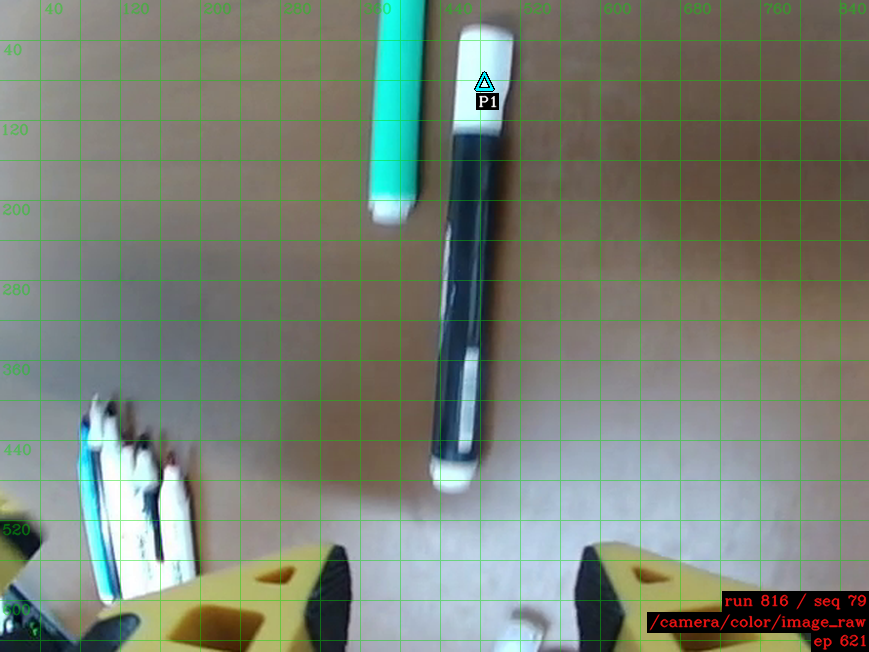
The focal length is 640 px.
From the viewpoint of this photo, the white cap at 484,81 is 19 cm away.
